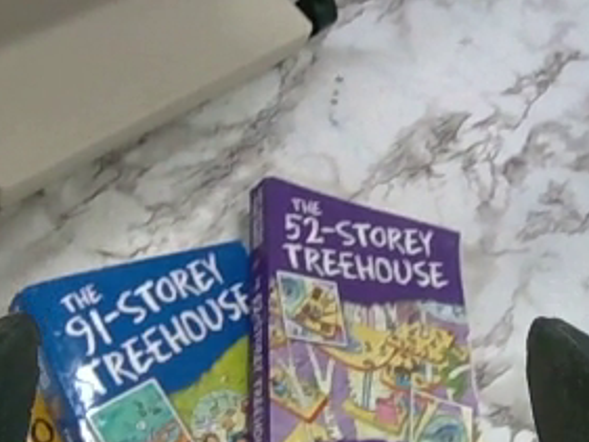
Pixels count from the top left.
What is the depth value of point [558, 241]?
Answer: About 0.568 metres.
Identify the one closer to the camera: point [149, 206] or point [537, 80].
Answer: Point [149, 206].
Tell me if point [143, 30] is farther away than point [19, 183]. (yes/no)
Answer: Yes.
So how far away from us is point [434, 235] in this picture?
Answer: About 0.506 metres.
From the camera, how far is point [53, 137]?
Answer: About 0.443 metres.
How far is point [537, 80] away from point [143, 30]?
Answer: About 0.313 metres.
